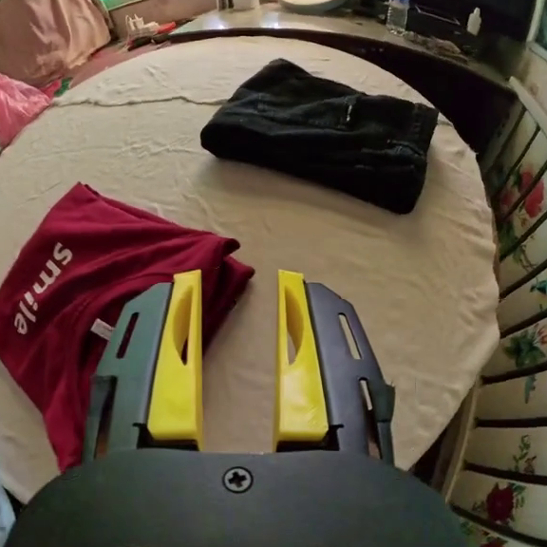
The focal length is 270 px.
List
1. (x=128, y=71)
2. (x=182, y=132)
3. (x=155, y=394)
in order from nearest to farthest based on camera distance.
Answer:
(x=155, y=394), (x=182, y=132), (x=128, y=71)

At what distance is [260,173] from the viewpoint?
36.3 centimetres

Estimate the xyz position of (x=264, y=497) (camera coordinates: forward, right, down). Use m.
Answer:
(0.041, 0.000, 0.043)

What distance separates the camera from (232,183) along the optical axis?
35.5cm

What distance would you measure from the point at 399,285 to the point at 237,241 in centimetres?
19.4

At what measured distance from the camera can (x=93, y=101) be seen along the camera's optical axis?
531mm

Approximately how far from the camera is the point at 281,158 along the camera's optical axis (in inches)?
13.35

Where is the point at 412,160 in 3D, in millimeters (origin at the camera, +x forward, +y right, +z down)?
(292, 176, -137)

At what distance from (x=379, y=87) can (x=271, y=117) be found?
0.347 meters

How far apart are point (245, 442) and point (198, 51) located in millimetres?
948

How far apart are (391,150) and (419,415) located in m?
0.306

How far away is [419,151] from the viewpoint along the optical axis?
30.9 centimetres

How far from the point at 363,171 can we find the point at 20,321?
1.574 feet

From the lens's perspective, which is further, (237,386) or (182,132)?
(182,132)

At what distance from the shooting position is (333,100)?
1.166 ft

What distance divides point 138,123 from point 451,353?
639mm

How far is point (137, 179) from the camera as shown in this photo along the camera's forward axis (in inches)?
14.56

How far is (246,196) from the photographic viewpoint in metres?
0.345

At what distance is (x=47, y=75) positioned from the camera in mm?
929

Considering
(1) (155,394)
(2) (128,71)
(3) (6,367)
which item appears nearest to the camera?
(1) (155,394)

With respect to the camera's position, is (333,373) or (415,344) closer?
(333,373)

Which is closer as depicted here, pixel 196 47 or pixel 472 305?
pixel 472 305

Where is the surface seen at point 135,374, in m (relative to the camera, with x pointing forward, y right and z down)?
(0.067, -0.039, 0.030)
